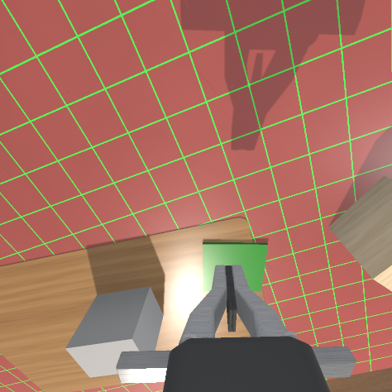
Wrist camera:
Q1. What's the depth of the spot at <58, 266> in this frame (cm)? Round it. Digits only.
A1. 20

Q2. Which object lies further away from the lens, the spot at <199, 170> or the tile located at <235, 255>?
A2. tile located at <235, 255>

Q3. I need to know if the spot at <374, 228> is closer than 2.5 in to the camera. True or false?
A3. false

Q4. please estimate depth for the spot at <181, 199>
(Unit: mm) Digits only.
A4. 164

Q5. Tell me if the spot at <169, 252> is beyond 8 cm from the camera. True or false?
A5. true

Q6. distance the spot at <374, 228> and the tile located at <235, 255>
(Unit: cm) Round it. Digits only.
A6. 10

